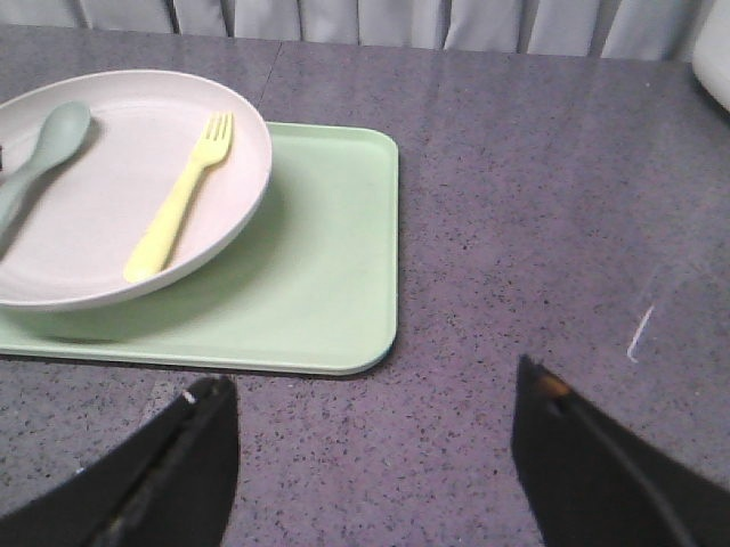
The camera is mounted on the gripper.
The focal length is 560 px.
Q1. Which do the jaws come closer to, the plate @ (97,204) or the yellow fork @ (151,255)?
A1. yellow fork

Q2. Tell me the horizontal and vertical moves to align the end effector with the pale grey-green spoon @ (64,128). In m, please.
A2. left: 0.238 / up: 0.012

Q3. Tell me whether the jaws would still fall short of the pale grey-green spoon @ (64,128) once pushed 0.16 m along their axis. True or false?
A3. True.

Q4. The tray @ (298,296) on the left side of the tool? True or false?
A4. True.

Q5. how far forward must the claw go to be level with the tray @ (298,296)
In m, please. Just the number.
A5. 0.233

